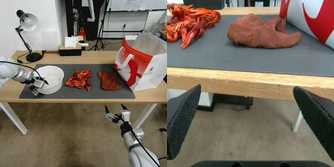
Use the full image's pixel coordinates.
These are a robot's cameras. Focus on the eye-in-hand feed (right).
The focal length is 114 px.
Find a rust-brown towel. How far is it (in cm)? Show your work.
Pixel: (262, 32)
Endpoints: (228, 27), (302, 36)
Size in pixels = √((302 − 228)² + (36 − 27)²) = 75 px
Real size ≈ 17.7 cm
Distance = focal length × real size / size in pixels = 114 × 17.7 / 75 = 26.9 cm
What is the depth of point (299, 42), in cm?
27.6
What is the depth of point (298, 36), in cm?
26.9
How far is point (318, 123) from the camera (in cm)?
8.8
